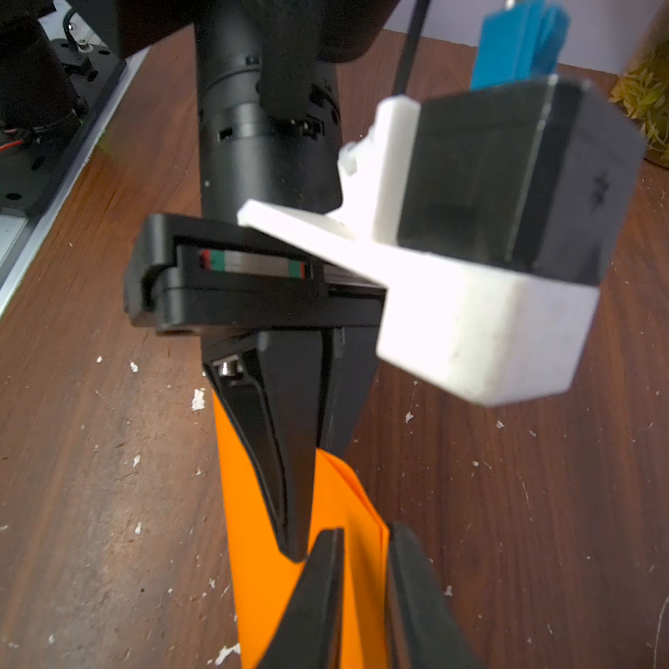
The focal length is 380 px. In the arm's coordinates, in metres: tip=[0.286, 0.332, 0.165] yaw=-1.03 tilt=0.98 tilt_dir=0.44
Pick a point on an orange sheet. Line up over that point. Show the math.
Orange sheet: pixel (262, 572)
Going straight down, the gripper lands at: (349, 550)
Gap right in the image ≈ -0.025 m
Gap up in the image ≈ -0.007 m
Image right, in the arm's axes = (cos(yaw), sin(yaw)) = (cos(-1.03), sin(-1.03)) = (0.515, -0.857)
Image up, in the arm's axes = (-sin(yaw), cos(yaw)) = (0.857, 0.515)
Move = gap right · image right + gap up · image up = -0.025 · (0.515, -0.857) + (-0.007) · (0.857, 0.515) = (-0.019, 0.018) m
New position = tip + move = (0.286, 0.332) + (-0.019, 0.018) = (0.267, 0.350) m
Distance to move = √((-0.019)² + 0.018²) = 0.026 m
Already lined up (within 0.02 m)? 0.026 ≥ 0.02, so no
